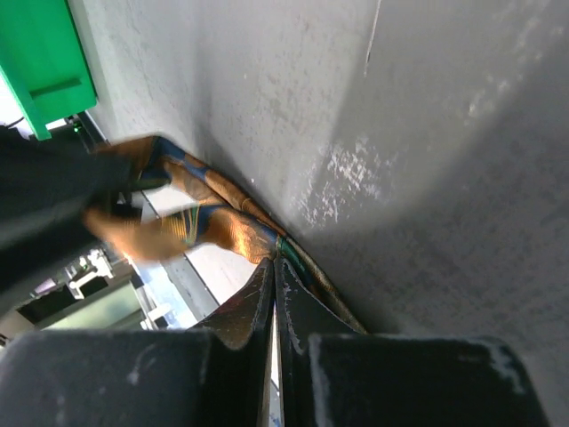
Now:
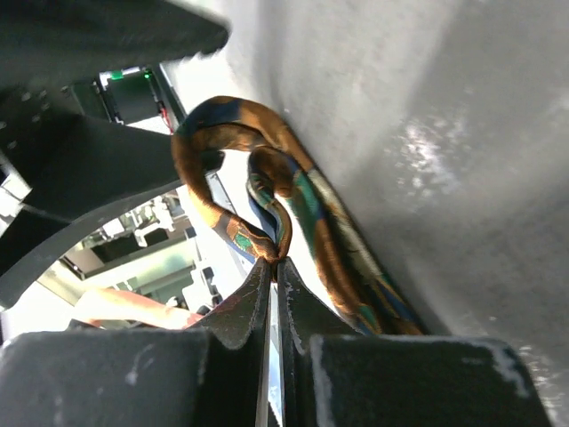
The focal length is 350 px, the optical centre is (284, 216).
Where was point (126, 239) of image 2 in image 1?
[59, 293]
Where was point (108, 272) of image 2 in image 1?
hidden
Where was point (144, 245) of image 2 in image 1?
[80, 297]
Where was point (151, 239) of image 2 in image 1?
[88, 290]
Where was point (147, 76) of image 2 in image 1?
[76, 130]
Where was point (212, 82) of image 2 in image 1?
hidden
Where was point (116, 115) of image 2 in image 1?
hidden
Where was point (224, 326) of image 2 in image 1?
on the gripper
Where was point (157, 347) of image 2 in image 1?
on the gripper
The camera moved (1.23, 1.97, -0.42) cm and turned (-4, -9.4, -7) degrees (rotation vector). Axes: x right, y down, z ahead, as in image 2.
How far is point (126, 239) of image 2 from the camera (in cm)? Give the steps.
Match in image 1: (59, 293)
Lens distortion: small
Without the rotation = (59, 293) rotated by (4, 9.4, 7) degrees = (129, 240)
Parallax in x = 129 − 126 = 3 px, too small to triangulate
Depth by eye ≈ 380.6 cm
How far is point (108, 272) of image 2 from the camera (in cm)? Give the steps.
Match in image 1: hidden, so can't triangulate
Depth by eye ≈ 375.8 cm
